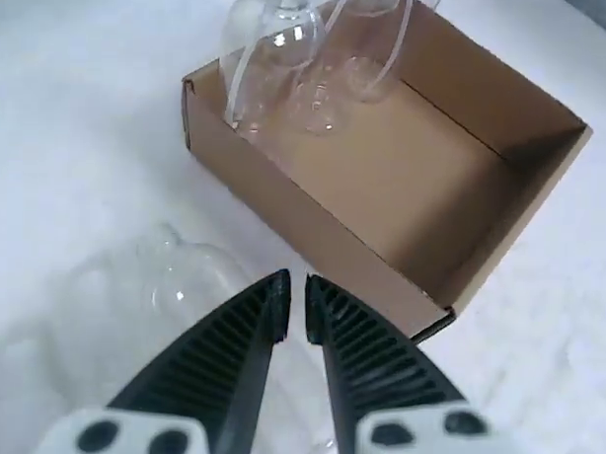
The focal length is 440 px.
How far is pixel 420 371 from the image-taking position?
3.64 inches

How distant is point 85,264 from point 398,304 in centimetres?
14.9

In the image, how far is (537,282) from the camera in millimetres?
282

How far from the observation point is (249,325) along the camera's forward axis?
0.364ft

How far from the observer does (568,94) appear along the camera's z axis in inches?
15.82

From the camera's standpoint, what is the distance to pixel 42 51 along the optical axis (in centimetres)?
27.9

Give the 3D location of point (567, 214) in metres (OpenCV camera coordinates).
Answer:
(0.195, -0.009, 0.324)

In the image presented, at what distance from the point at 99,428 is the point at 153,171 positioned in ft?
0.65

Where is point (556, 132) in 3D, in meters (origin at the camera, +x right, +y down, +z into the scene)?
(0.166, -0.062, 0.288)

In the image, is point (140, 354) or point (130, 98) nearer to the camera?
point (140, 354)

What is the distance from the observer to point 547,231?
310mm

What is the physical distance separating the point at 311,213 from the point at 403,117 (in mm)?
152

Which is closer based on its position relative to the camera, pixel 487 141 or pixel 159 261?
pixel 159 261

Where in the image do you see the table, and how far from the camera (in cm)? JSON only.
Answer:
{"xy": [70, 156], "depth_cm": 24.7}

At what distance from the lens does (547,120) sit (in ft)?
0.94

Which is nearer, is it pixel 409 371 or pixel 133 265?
pixel 409 371

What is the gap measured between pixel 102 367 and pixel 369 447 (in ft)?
0.51

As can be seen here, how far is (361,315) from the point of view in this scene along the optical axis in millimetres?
115
